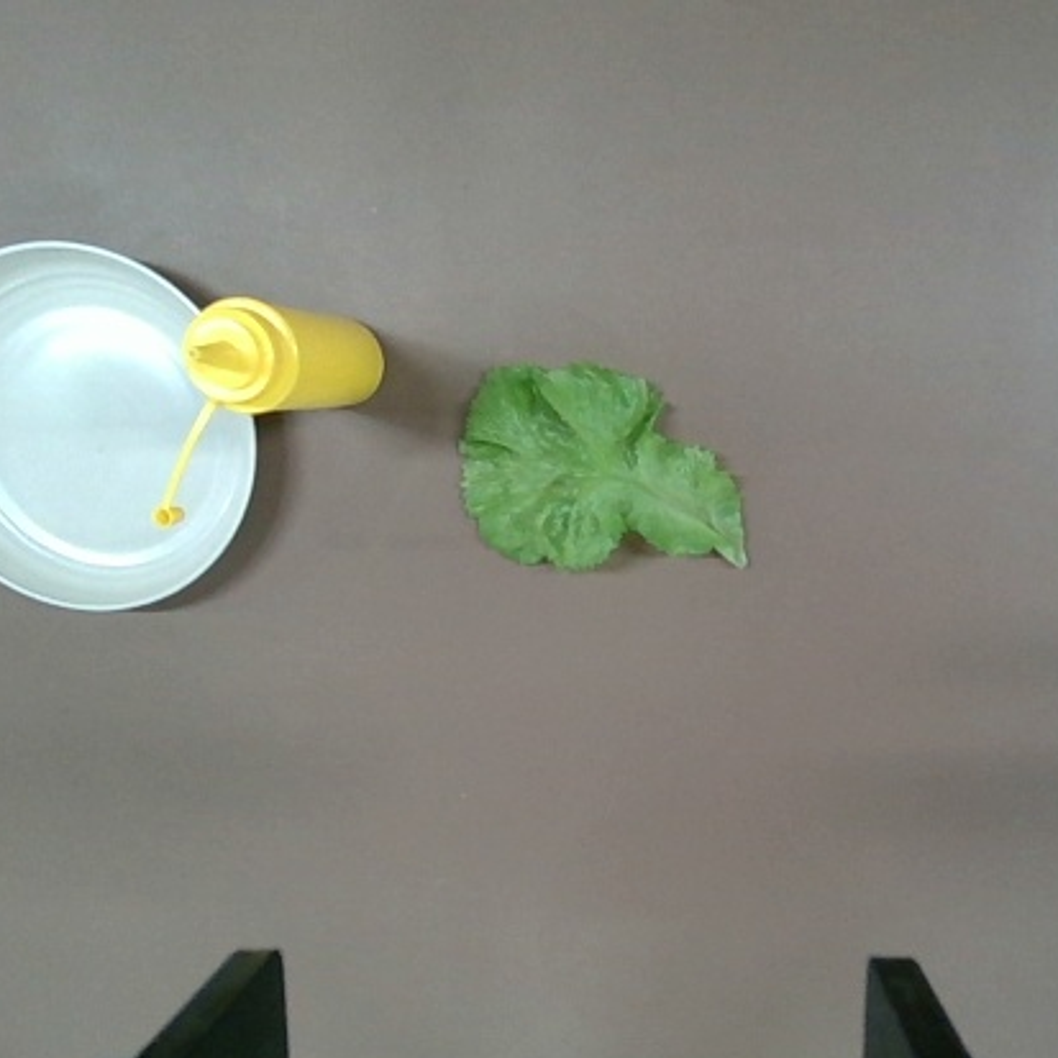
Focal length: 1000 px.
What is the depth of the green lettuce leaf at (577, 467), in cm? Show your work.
Real span ≈ 14.0 cm
Edge pixels: (464, 471), (715, 463)
Span in pixels = √((715 - 464)² + (471 - 463)²) = 251 px
Distance = focal length · real span / span in pixels = 1000 · 14.0 / 251 = 55.8 cm
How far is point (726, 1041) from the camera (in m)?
0.64
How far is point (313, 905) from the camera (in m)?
0.62
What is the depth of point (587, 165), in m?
0.52
